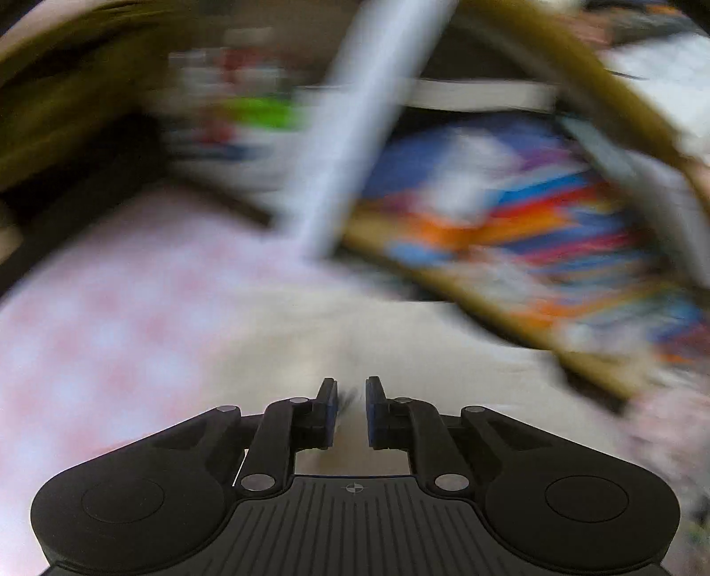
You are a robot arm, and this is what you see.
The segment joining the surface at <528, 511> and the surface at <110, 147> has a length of 38.5 cm.
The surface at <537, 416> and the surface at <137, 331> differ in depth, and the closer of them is the surface at <137, 331>.
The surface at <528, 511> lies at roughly 4.7 cm from the camera.
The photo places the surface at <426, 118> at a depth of 32.1 cm.
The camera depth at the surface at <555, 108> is 26.5 cm.
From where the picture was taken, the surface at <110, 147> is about 23.3 cm away.
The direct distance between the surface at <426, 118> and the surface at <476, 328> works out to 24.3 cm.
